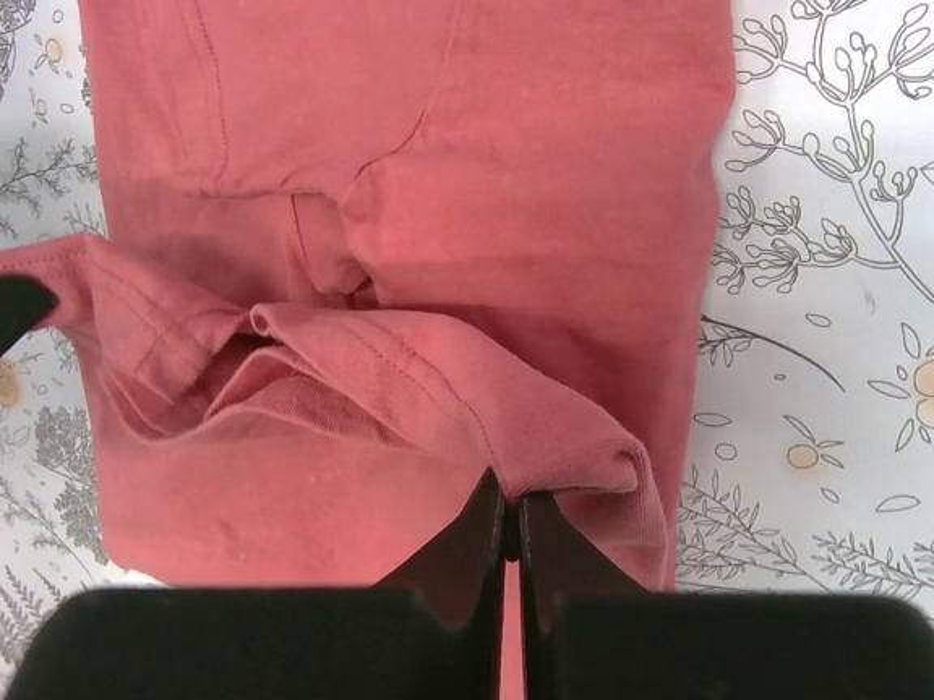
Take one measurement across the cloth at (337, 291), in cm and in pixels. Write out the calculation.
Real size ≈ 20.8 cm
Endpoints: (54, 289), (699, 294)
Apparent size = √((699 − 54)² + (294 − 289)²) = 645 px
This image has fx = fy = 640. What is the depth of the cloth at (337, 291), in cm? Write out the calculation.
Depth = focal length × real size / apparent size = 640 × 20.8 / 645 = 20.6 cm
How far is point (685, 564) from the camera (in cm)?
21.7
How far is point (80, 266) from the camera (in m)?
0.210
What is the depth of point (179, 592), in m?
0.034
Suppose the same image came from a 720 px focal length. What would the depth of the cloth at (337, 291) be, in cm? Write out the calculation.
Depth = focal length × real size / apparent size = 720 × 20.8 / 645 = 23.2 cm
